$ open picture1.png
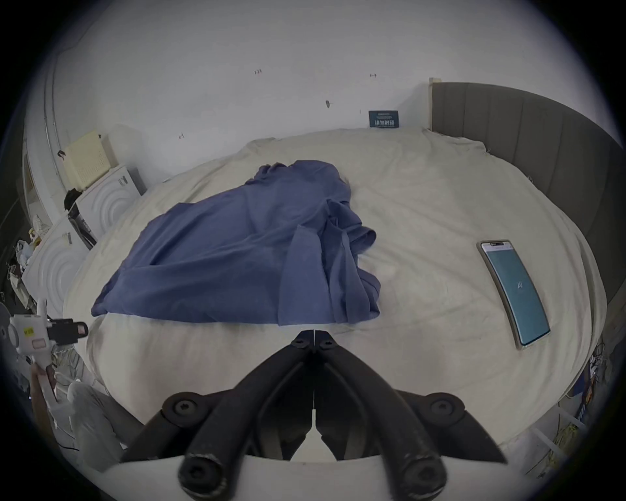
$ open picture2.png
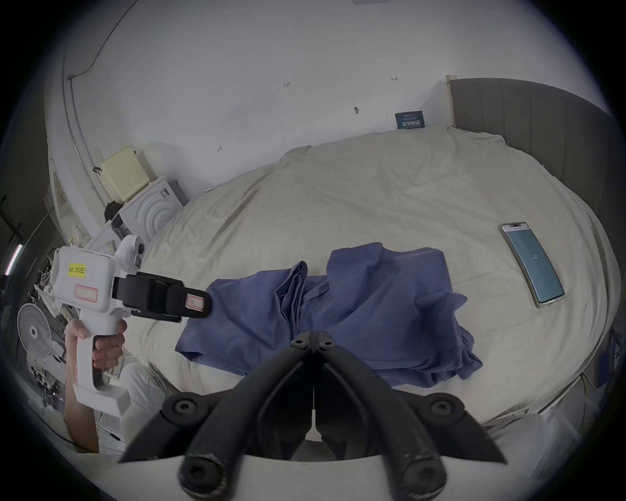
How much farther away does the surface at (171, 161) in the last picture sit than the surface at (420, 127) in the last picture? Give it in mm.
385 mm
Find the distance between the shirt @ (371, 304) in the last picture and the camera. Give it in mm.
170 mm
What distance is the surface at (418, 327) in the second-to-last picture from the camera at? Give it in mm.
157 mm
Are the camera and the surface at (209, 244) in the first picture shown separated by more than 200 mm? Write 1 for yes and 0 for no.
1
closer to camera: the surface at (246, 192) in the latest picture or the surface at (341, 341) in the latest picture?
The surface at (341, 341) in the latest picture
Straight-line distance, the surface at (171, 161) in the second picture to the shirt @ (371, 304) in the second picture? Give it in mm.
1895 mm
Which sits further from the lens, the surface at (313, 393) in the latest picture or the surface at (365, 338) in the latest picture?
The surface at (365, 338) in the latest picture
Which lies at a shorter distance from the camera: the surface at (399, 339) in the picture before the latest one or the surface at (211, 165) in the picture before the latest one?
The surface at (399, 339) in the picture before the latest one
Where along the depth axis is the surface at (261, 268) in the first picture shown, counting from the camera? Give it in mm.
208 mm
